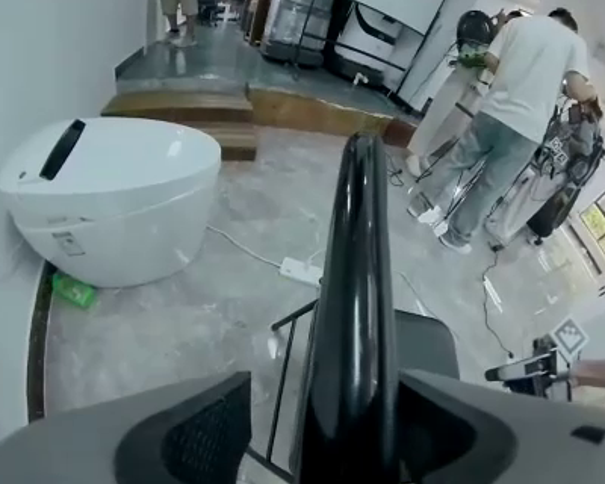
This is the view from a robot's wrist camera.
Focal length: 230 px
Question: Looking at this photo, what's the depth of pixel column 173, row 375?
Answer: The depth is 64 centimetres.

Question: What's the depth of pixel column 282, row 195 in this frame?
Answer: Estimated at 130 centimetres.

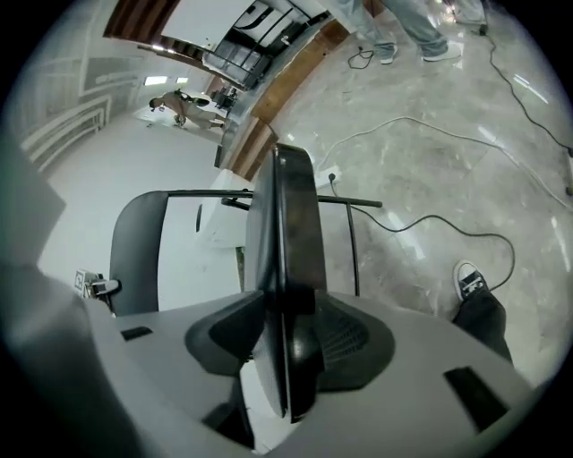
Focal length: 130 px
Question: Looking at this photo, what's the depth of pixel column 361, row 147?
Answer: The depth is 60 centimetres.

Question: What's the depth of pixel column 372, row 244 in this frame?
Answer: Estimated at 51 centimetres.

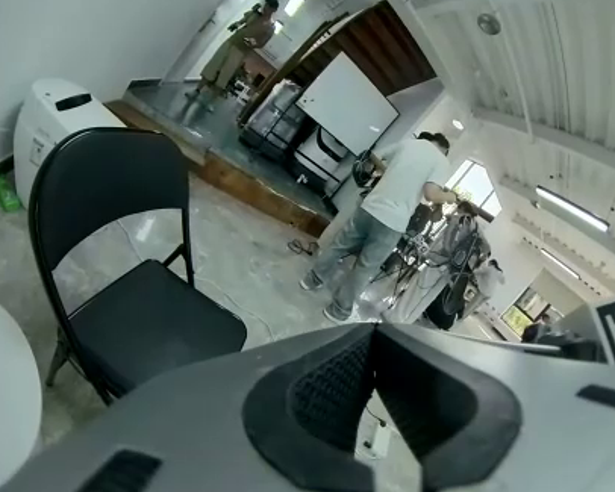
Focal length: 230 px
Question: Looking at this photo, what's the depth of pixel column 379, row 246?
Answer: The depth is 160 centimetres.

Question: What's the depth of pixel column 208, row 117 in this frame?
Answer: Estimated at 281 centimetres.

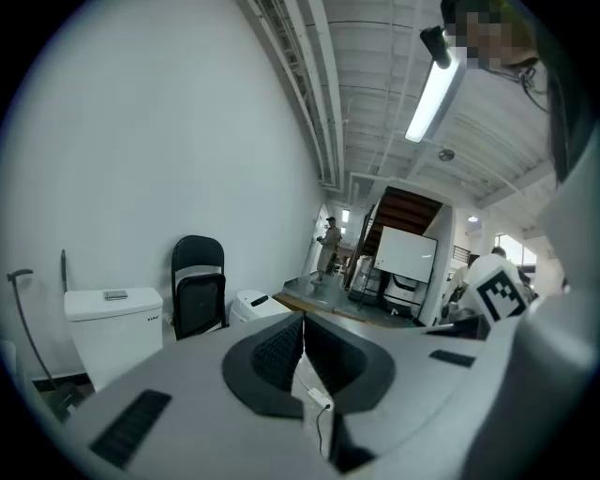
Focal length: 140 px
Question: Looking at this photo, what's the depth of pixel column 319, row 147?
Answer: The depth is 189 centimetres.

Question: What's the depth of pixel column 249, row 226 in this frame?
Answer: Estimated at 130 centimetres.

